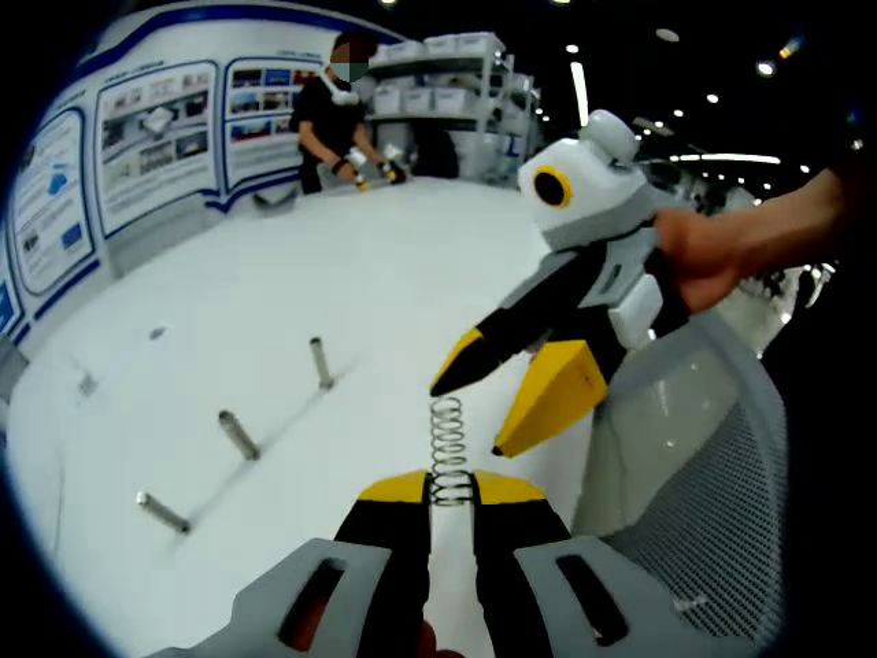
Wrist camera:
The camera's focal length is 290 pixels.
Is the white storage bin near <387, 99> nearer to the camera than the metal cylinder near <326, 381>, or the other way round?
The metal cylinder.
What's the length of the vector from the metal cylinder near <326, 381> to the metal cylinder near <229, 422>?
4.4 inches.
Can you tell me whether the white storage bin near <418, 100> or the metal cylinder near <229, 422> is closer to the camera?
The metal cylinder.
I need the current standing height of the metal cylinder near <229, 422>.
2.2 inches.
